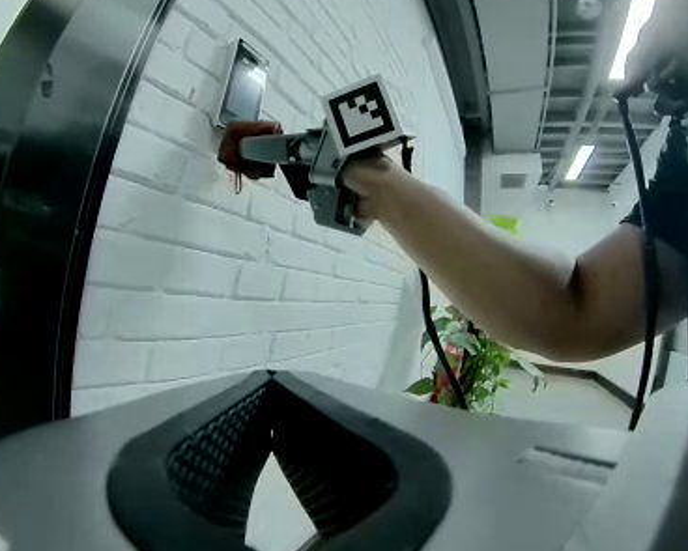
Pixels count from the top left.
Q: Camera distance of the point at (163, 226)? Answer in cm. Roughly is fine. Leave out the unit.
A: 30
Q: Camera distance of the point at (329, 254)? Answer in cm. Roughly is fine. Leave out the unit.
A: 69
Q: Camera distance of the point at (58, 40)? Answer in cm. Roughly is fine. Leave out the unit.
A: 11
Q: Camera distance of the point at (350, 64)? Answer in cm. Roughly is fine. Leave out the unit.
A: 67
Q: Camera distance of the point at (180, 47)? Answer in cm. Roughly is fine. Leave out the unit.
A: 26
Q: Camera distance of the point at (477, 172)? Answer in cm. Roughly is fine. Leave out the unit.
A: 384
